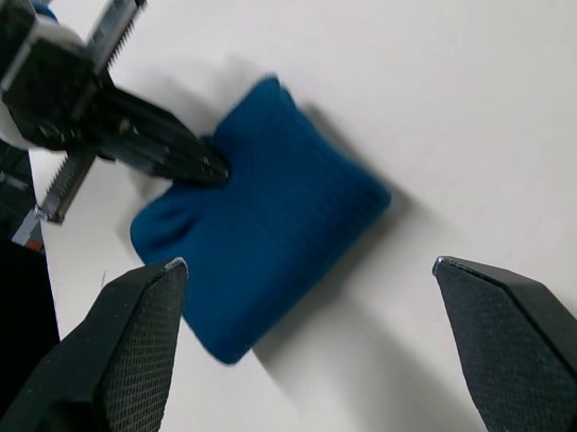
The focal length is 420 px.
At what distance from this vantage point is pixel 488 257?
0.128 meters

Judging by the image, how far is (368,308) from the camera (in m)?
0.143

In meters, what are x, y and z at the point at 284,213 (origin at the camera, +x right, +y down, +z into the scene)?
(-0.002, -0.001, 0.157)

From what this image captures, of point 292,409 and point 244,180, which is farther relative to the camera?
point 244,180

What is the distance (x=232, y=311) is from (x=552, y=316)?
0.107 metres

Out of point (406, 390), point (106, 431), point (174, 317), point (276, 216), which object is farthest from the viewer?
point (276, 216)

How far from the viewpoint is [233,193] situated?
0.599ft

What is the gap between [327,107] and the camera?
0.628ft

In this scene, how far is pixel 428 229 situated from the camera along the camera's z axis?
0.143 metres

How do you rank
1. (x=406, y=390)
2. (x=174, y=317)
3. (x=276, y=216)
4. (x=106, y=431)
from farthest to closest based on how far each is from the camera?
(x=276, y=216), (x=406, y=390), (x=174, y=317), (x=106, y=431)

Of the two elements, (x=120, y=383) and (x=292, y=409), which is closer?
(x=120, y=383)

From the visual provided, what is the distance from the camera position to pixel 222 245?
171mm

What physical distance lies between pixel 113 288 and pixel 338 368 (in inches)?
3.56

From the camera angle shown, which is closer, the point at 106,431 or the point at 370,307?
the point at 106,431

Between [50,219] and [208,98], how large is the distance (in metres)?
0.112

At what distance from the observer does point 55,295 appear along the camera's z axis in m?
0.263

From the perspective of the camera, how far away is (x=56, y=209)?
20.7 cm

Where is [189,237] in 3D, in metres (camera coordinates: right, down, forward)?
(-0.044, 0.010, 0.185)

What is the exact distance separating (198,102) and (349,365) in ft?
0.605

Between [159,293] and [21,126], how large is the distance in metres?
0.155

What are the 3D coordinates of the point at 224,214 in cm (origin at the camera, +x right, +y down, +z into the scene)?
(-2.8, 0.0, 17.9)

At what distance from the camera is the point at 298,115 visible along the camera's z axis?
17.2cm
